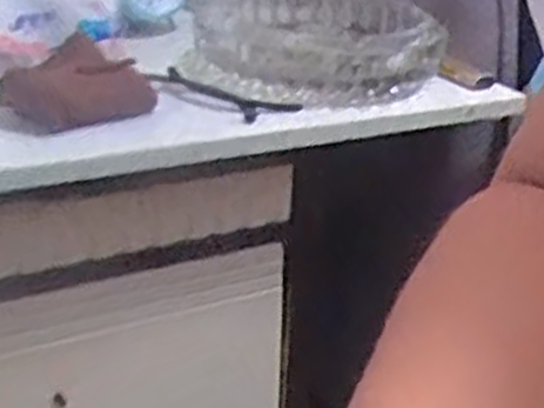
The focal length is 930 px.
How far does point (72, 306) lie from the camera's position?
63.9 cm

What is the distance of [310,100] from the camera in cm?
64.3

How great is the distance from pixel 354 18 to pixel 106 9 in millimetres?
205

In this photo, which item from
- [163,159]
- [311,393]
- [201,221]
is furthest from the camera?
[311,393]

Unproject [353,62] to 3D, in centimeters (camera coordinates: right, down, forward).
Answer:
(5.6, -9.8, 65.0)

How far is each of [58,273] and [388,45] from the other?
27.7 centimetres

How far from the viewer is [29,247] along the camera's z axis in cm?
61.0

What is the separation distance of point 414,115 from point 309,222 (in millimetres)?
113

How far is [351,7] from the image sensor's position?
2.632 feet

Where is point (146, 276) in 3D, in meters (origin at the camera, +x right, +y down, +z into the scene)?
(-0.088, 0.051, 0.662)

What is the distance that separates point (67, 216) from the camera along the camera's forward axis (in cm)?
59.0

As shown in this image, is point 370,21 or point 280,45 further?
point 370,21

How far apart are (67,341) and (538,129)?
0.424 m

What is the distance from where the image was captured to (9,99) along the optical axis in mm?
587

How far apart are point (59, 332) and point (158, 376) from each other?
0.093m

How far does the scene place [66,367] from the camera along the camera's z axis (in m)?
0.656

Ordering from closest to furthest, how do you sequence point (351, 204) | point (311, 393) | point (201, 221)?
point (201, 221)
point (351, 204)
point (311, 393)

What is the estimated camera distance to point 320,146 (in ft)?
2.159

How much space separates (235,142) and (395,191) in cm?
18.1

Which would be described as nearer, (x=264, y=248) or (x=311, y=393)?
(x=264, y=248)

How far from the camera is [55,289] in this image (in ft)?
2.058

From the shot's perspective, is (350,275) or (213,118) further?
(350,275)

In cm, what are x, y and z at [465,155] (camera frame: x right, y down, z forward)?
(15.7, -3.9, 74.8)
